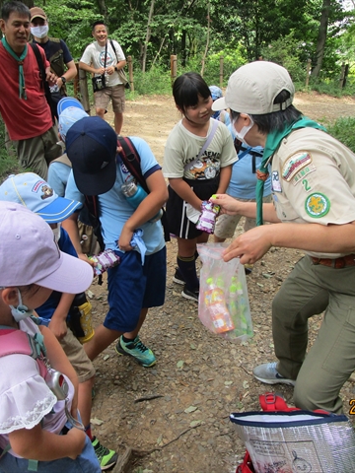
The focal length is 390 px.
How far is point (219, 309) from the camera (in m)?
2.39
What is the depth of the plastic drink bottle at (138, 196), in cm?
225.2
